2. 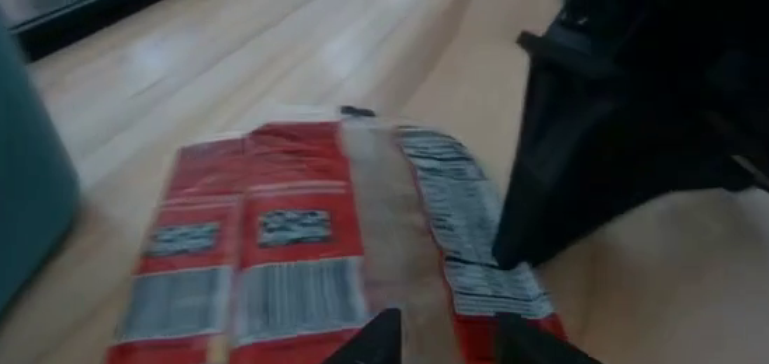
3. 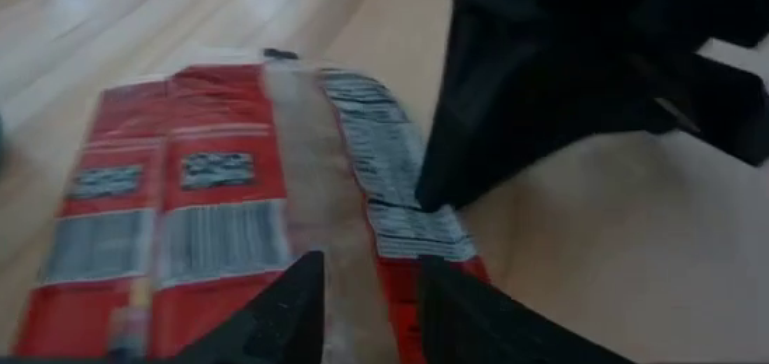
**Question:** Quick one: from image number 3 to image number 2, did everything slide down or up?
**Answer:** Down.

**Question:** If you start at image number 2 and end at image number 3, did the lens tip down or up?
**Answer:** Down.

